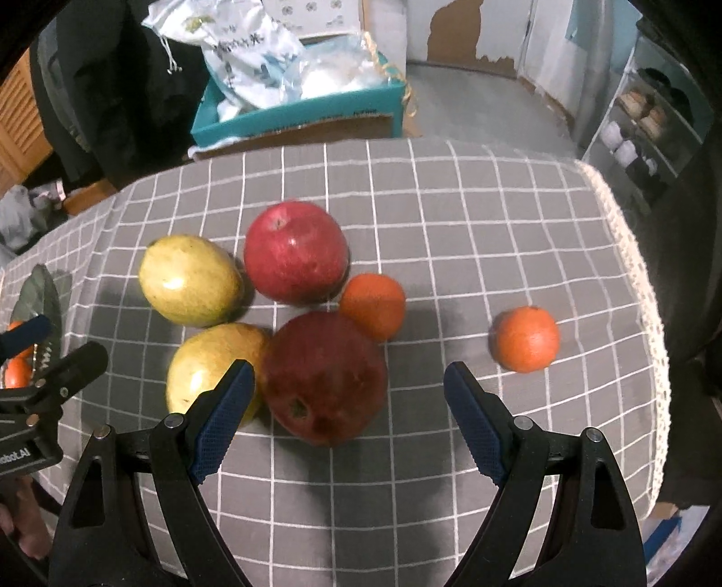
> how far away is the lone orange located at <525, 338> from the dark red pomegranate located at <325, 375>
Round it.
Approx. 12 centimetres
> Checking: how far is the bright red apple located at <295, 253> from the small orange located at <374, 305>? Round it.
Approx. 5 centimetres
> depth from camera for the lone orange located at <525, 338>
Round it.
Approx. 14 centimetres
